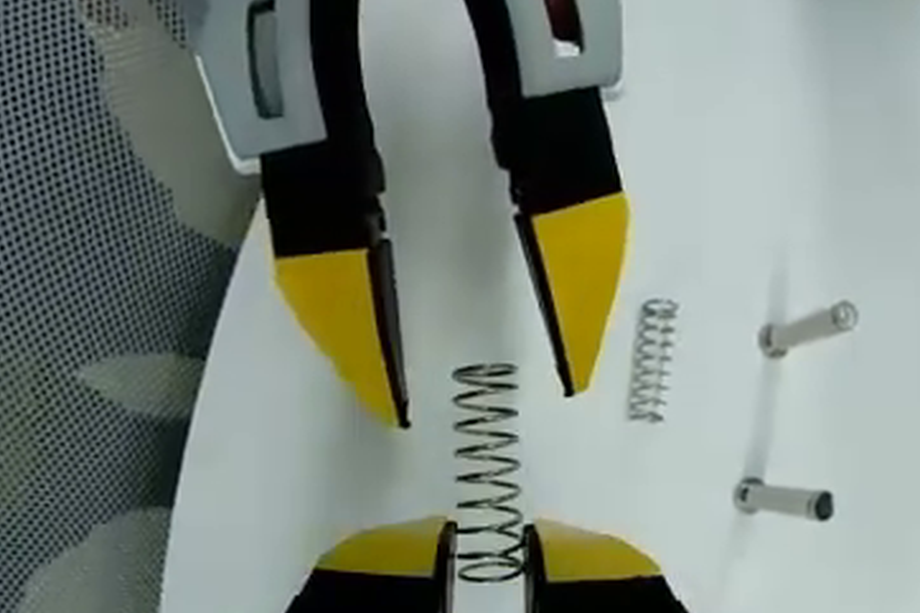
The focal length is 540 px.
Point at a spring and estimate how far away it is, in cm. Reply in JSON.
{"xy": [656, 316], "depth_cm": 22.7}
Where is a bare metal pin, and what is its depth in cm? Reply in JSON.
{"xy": [832, 319], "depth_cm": 17.5}
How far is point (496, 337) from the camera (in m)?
0.23
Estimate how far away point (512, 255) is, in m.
0.23
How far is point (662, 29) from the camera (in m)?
0.28
